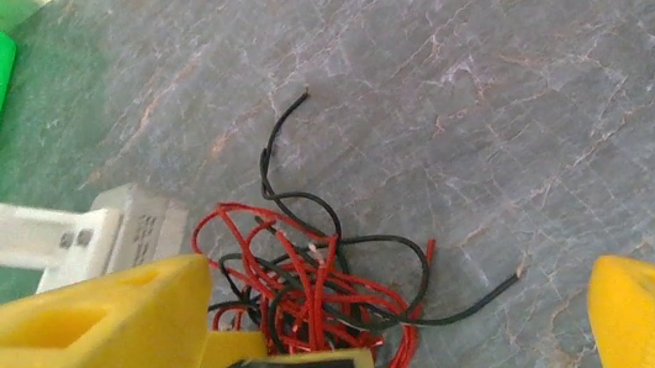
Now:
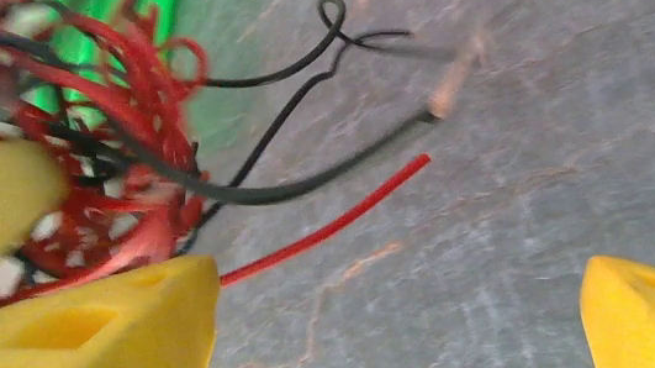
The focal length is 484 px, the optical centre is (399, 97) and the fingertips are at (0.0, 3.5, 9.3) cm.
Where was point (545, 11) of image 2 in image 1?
[369, 161]
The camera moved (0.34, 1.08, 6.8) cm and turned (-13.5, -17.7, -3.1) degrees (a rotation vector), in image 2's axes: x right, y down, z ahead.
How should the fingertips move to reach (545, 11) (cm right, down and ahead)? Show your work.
In image 1: (369, 161)
Lens distortion: small
With the camera's turn undone = (369, 161) rotated by (13.5, 17.7, 3.1) degrees = (521, 48)
Parallax in y = 48 - 11 = 37 px
Pixels from centre = 48 - 97 = -49 px
Depth = (focal length · move down - pixels from centre · move ahead) / parallax = (484 · 1.08 - (-49) · 6.8) / 37 = (522.72 - (-333.2)) / 37 = 855.92 / 37 = 23.1 cm
Right of the camera = (x - centre x) · depth / focal length = (545 - 399) · 23.1 / 484 = 7.0 cm
Down from the camera = (y - centre y) · depth / focal length = (11 - 97) · 23.1 / 484 = -4.1 cm
Offset = (right, down, depth) - fingertips = (7.0, -4.1, 23.1) - (0.0, 3.5, 9.3) = (7.0, -7.6, 13.8) cm
Between the fingers? no
